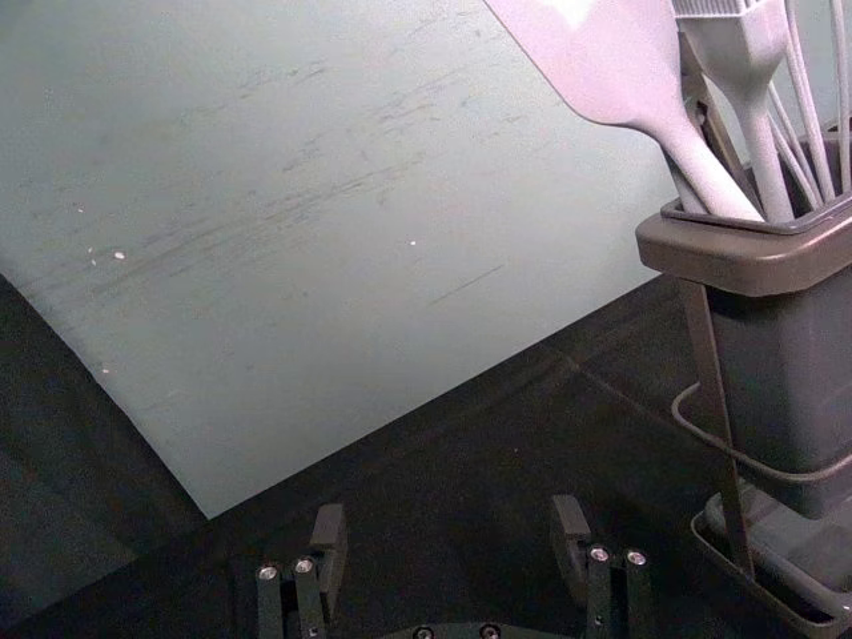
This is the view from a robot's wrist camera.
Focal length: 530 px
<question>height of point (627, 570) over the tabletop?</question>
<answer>24.0 centimeters</answer>
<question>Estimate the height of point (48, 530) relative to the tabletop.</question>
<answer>3.1 centimeters</answer>
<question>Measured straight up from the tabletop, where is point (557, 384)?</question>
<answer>0.0 centimeters</answer>
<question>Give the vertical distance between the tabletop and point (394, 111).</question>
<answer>25.8 centimeters</answer>
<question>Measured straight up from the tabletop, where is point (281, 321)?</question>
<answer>7.7 centimeters</answer>
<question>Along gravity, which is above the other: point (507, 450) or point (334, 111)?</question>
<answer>point (334, 111)</answer>
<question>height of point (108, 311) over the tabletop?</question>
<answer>17.2 centimeters</answer>
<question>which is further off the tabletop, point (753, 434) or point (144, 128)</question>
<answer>point (144, 128)</answer>
